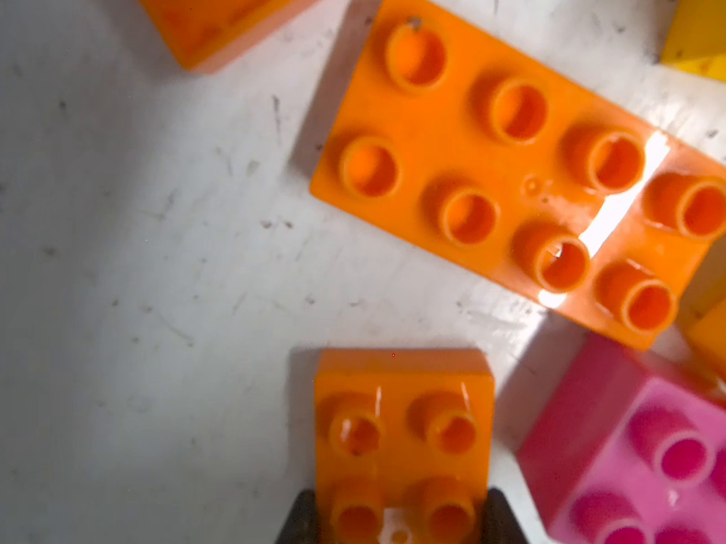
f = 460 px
Query: To push the orange brick @ (477, 155) toward the pink brick @ (655, 475), should I put my hand on the left or right side of the orange brick @ (477, 155), as seen from the camera?
Result: left
Query: Would the pink brick @ (655, 475) have a bigger row number than the orange brick @ (477, 155) in an image array where row 0 is the top?
Result: yes
Query: For someone looking through this camera's viewfinder, is the orange brick @ (477, 155) on their left or right?
Result: right
